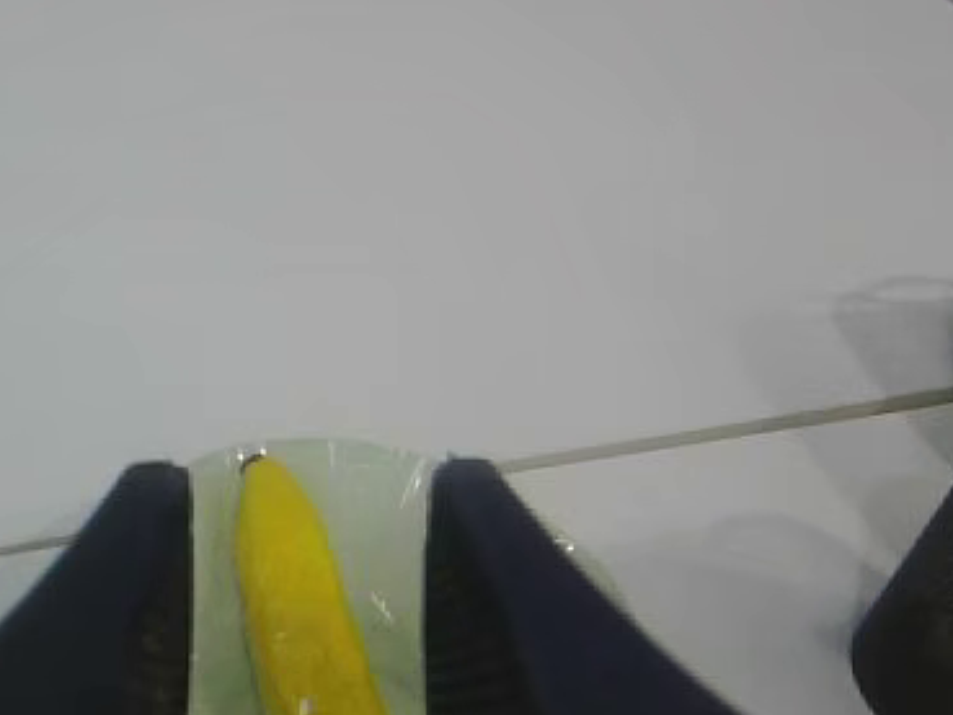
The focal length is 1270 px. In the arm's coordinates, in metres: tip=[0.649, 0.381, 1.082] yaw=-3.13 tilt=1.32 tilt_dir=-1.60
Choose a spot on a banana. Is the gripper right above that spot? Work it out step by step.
Banana: pixel (326, 700)
Spot straight below the gripper: below the picture
Gap right in the picture ≈ 0.058 m
Gap up in the picture ≈ 0.175 m
Picture right, in the arm's axes = (cos(yaw), sin(yaw)) = (cos(-3.13), sin(-3.13)) = (-1.000, -0.012)
Picture up, in the arm's axes = (-sin(yaw), cos(yaw)) = (0.012, -1.000)
Move = gap right × picture right + gap up × picture up = 0.058 × (-1.000, -0.012) + 0.175 × (0.012, -1.000) = (-0.056, -0.176) m
Goal = tip + move = (0.649, 0.381) + (-0.056, -0.176) = (0.593, 0.205) m
Length of the move = √((-0.056)² + (-0.176)²) = 0.185 m
Lined up (within 0.02 m)? 0.185 ≥ 0.02, so no
